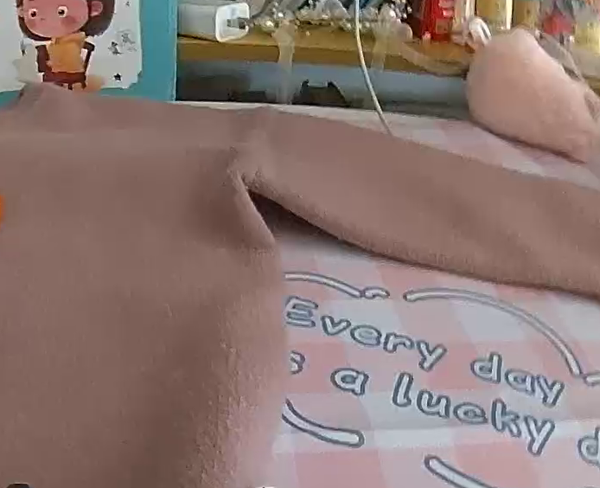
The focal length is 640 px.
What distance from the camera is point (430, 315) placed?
0.841ft

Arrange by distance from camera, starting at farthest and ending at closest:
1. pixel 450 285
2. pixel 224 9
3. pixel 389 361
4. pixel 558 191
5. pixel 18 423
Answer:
pixel 224 9 > pixel 558 191 > pixel 450 285 > pixel 389 361 > pixel 18 423

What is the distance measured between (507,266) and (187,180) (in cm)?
15.6

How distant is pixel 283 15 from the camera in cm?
50.2

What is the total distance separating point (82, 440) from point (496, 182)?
284 millimetres

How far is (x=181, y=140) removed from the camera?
365 mm

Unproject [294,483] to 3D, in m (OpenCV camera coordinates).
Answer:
(0.000, 0.067, 0.175)

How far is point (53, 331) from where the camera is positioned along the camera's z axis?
209mm

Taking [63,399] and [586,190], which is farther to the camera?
[586,190]

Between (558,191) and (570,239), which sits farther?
(558,191)

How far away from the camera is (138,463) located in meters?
0.148

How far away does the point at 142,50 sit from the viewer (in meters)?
0.438

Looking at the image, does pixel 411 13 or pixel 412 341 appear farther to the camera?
pixel 411 13

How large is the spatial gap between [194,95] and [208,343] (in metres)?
0.327

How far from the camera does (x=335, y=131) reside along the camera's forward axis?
38.9 centimetres

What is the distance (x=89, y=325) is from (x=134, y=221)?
0.247ft

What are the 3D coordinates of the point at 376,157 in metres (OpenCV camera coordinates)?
(0.044, -0.049, 0.364)

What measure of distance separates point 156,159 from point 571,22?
0.401 m

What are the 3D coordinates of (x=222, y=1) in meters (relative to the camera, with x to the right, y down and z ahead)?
(-0.051, -0.188, 0.475)

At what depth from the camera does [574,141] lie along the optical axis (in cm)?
44.0

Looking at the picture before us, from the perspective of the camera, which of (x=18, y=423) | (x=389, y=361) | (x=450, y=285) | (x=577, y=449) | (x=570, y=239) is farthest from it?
(x=570, y=239)

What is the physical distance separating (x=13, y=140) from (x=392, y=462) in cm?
27.7

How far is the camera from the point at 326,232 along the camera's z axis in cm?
29.6
